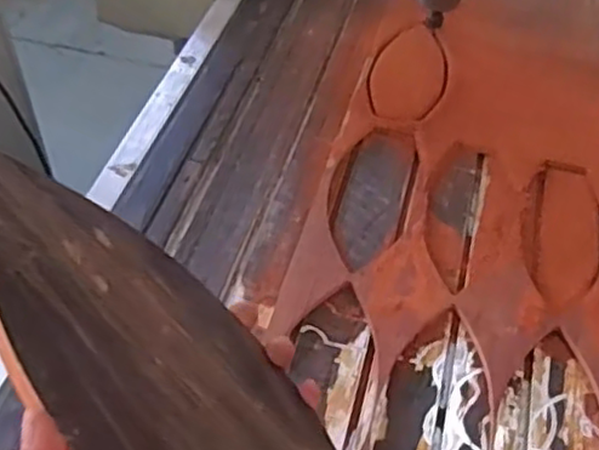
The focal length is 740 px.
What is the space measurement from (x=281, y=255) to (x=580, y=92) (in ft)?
2.118

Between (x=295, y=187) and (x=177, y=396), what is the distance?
30.82 inches

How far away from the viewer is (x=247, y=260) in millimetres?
1031

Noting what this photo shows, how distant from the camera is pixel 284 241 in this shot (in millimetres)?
1051

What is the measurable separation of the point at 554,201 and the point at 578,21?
1.801 feet

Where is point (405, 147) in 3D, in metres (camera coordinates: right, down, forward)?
(0.174, -0.124, 1.188)

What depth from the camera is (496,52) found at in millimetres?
1359

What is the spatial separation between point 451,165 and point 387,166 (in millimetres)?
104

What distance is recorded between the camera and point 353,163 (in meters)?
1.162

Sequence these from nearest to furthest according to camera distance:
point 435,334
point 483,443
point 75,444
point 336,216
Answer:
1. point 75,444
2. point 483,443
3. point 435,334
4. point 336,216

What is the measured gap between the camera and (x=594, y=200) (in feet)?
3.629

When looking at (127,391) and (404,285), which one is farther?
(404,285)

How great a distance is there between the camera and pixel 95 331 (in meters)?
0.355

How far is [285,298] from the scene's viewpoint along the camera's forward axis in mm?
964

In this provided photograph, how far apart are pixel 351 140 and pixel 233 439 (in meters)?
0.875

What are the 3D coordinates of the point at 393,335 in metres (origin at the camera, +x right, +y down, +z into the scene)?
(0.122, 0.142, 0.932)

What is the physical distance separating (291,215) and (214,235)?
117 millimetres

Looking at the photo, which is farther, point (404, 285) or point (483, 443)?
point (404, 285)

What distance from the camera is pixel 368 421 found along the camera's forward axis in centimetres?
86.2

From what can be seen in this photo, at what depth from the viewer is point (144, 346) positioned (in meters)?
0.367

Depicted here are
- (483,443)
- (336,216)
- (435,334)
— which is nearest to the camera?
(483,443)

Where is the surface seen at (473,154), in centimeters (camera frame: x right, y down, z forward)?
(28.5, -11.3, 118.3)

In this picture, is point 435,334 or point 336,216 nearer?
point 435,334
